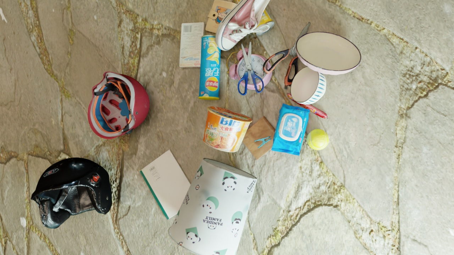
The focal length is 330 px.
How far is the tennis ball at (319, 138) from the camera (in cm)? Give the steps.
Edges: (306, 139), (329, 139)
Real span parallel to the image plane ≈ 6.9 cm
Apparent span = 329 - 306 = 23 px
Depth = focal length × real span / apparent span = 330 × 6.9 / 23 = 99.0 cm
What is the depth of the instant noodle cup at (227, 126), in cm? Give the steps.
Edges: (208, 107), (251, 122)
Real span parallel to the image plane ≈ 14.9 cm
Apparent span = √((251 - 208)² + (122 - 107)²) = 46 px
Depth = focal length × real span / apparent span = 330 × 14.9 / 46 = 106.9 cm
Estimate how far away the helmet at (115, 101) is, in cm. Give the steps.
Edges: (110, 71), (110, 139)
Real span parallel to the image plane ≈ 24.0 cm
Apparent span = 139 - 71 = 68 px
Depth = focal length × real span / apparent span = 330 × 24.0 / 68 = 116.5 cm
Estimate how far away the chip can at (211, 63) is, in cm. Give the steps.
Edges: (211, 35), (208, 99)
Real span parallel to the image plane ≈ 22.0 cm
Apparent span = √((211 - 208)² + (99 - 35)²) = 64 px
Depth = focal length × real span / apparent span = 330 × 22.0 / 64 = 113.4 cm
